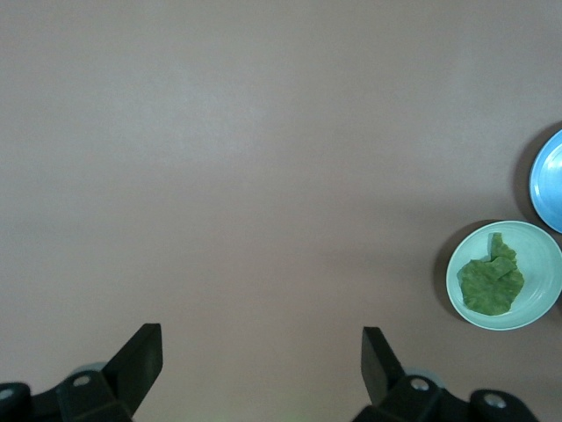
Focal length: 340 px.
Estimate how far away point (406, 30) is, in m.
0.556
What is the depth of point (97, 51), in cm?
58.5
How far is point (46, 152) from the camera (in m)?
0.618
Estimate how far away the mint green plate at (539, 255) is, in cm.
62.4
